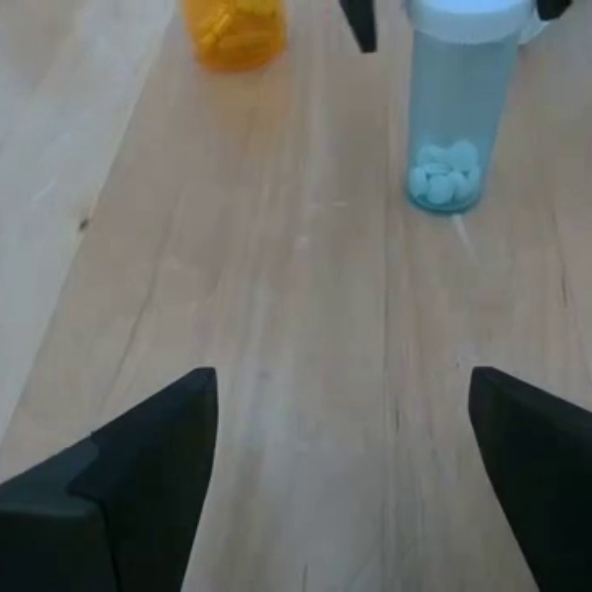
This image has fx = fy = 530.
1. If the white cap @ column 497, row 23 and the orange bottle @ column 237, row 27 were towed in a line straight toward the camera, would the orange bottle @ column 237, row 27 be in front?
No.
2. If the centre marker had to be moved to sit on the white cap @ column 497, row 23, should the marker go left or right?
Right.
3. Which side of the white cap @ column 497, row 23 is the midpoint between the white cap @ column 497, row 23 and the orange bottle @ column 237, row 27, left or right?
Left.
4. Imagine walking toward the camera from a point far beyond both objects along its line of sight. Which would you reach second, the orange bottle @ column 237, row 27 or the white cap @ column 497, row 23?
The white cap.
